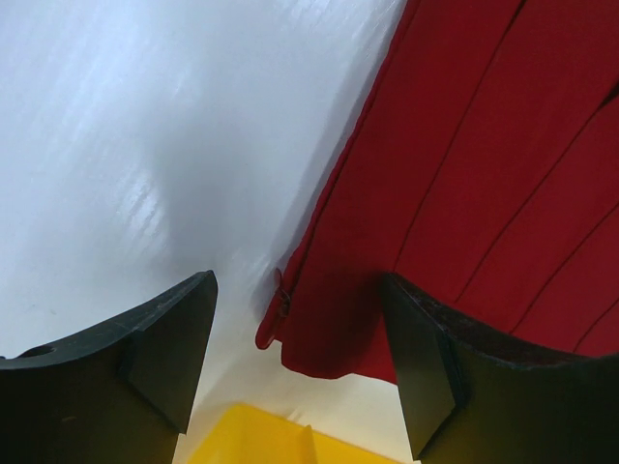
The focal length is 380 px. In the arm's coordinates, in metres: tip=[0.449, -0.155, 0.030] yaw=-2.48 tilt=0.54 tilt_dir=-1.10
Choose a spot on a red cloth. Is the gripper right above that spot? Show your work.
Red cloth: at (474, 183)
Going straight down, the gripper lands at: (296, 272)
Gap right in the image ~ 0.070 m
Gap up in the image ~ 0.036 m
Image right, in the arm's axes = (cos(yaw), sin(yaw)) = (cos(-2.48), sin(-2.48)) = (-0.789, -0.614)
Image up, in the arm's axes = (-sin(yaw), cos(yaw)) = (0.614, -0.789)
Move = gap right * image right + gap up * image up = 0.070 * (-0.789, -0.614) + 0.036 * (0.614, -0.789) = (-0.033, -0.071) m
Target = tip + move = (0.449, -0.155) + (-0.033, -0.071) = (0.416, -0.226) m
Length of the move = sqrt((-0.033)**2 + (-0.071)**2) = 0.078 m
Lined up (within 0.02 m)? 0.078 >= 0.02, so no
